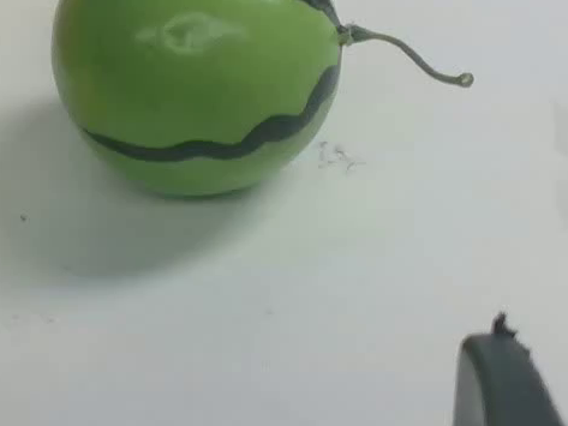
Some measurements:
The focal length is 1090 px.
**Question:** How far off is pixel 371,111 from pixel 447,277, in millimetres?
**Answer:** About 67 millimetres, straight-line.

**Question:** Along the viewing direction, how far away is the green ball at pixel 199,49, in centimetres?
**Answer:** The camera is 25.0 centimetres from the green ball at pixel 199,49.

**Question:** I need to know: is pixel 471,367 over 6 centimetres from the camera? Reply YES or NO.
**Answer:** YES

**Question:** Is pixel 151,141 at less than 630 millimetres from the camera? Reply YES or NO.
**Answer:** YES

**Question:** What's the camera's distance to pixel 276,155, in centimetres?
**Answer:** Its depth is about 27.2 centimetres.

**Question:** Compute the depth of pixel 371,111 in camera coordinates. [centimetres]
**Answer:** 32.7 centimetres, roughly.

